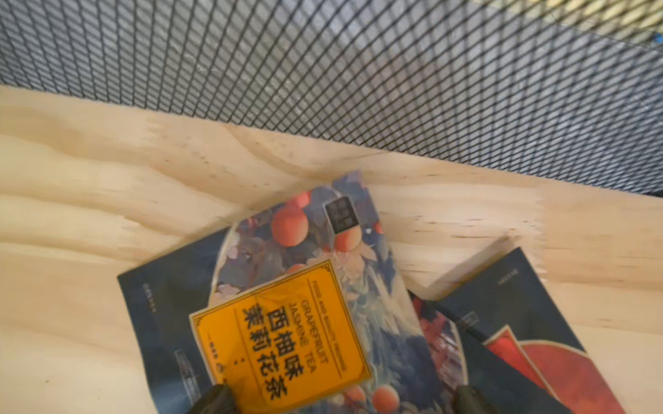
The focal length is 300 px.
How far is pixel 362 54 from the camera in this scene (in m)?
0.089

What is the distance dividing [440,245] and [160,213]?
0.358 ft

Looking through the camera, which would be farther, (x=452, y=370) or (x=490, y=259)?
(x=490, y=259)

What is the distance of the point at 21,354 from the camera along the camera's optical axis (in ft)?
0.326

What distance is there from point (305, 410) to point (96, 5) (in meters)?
0.124

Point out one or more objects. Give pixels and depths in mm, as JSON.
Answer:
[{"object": "orange-labelled tea bag", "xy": [280, 332], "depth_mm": 96}, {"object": "red-printed tea bag", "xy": [548, 378], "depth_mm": 100}]

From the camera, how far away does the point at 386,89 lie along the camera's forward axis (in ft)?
0.322

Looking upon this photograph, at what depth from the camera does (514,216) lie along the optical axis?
0.400 feet

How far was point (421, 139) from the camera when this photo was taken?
0.118 metres

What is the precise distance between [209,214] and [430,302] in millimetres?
89

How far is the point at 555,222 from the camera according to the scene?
0.122 m

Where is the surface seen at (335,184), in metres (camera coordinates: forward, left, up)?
(0.110, -0.002, 0.007)

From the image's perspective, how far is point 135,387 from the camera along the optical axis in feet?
0.327

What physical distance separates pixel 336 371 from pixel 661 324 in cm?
13.7

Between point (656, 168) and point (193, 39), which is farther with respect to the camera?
point (656, 168)

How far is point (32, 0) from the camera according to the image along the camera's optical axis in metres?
0.089

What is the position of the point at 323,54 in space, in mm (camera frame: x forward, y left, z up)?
(90, 2, 41)

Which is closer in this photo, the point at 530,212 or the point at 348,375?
the point at 348,375
